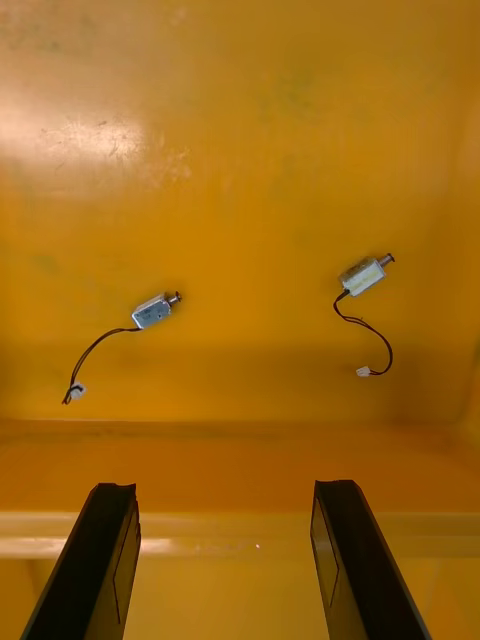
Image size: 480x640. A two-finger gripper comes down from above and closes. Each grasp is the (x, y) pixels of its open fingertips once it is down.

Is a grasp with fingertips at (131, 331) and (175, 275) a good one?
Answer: Yes

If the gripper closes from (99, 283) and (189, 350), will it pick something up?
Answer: Yes

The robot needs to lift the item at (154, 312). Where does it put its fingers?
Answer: [[142, 281], [173, 332]]

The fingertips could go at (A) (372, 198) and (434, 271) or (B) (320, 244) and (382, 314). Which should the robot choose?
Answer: B

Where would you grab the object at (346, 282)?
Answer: [[324, 266], [376, 302]]

